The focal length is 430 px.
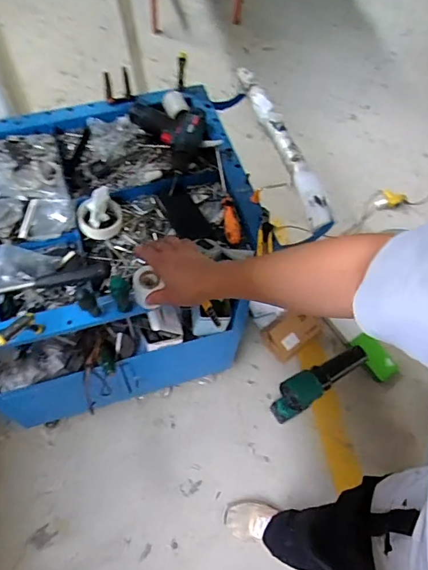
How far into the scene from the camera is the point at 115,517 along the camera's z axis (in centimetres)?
129.1

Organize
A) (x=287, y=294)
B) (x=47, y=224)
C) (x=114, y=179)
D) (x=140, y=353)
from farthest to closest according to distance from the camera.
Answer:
(x=140, y=353) > (x=114, y=179) > (x=47, y=224) > (x=287, y=294)

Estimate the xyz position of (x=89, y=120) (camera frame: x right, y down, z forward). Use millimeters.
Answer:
(-296, -388, 1049)

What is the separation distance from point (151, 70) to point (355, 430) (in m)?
2.072

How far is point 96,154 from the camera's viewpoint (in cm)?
104.3

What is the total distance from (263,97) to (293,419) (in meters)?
1.012

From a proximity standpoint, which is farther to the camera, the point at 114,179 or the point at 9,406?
the point at 9,406

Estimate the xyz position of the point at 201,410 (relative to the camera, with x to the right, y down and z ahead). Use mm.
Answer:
(-42, 429, 1443)

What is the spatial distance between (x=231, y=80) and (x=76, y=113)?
163.8 cm

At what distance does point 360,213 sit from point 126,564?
1.589 meters

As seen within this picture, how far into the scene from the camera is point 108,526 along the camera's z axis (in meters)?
1.275

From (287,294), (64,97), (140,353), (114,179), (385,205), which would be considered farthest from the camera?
(64,97)

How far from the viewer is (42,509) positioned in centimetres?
127.9

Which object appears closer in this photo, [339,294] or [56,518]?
[339,294]

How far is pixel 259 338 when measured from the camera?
156.5 centimetres

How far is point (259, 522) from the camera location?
1258 mm

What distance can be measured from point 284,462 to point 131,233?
95.4 centimetres

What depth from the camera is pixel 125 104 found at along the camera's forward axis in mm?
1068

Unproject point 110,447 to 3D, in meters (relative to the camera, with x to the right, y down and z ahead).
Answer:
(-0.346, 0.542, 1.394)

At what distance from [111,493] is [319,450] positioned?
0.710m

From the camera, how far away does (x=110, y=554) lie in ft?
4.056

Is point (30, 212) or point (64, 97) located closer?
point (30, 212)

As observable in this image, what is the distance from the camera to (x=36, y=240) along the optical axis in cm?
87.3
